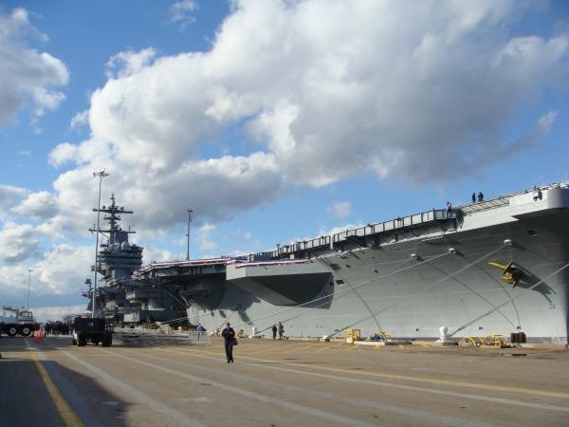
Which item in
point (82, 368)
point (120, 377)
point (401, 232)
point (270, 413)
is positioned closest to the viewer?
point (270, 413)

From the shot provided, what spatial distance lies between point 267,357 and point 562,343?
10.8 metres

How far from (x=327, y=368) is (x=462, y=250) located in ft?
35.6

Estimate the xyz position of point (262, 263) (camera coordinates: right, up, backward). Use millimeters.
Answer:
(-1245, -2782, -31141)

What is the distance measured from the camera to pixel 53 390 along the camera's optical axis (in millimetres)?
10312

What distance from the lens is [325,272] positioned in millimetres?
30219

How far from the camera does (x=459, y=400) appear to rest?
8352 millimetres

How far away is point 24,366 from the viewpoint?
15781 mm

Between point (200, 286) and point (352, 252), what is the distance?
55.4 feet

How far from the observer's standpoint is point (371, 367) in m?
14.6

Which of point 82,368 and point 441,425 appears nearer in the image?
point 441,425

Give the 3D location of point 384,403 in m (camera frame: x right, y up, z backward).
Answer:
(1.47, -2.79, -8.19)

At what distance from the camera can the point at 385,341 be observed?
25.2m

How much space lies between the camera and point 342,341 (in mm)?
29250

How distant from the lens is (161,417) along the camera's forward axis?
23.5ft

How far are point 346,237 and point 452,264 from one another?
211 inches

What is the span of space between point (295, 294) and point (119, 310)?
37712 mm

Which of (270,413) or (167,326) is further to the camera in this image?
(167,326)

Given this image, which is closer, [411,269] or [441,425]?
[441,425]

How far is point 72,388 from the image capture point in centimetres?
1059

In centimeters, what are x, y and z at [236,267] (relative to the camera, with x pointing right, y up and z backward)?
(-281, -314, -3269)

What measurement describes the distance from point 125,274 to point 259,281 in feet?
124

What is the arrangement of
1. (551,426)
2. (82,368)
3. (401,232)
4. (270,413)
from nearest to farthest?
(551,426) < (270,413) < (82,368) < (401,232)
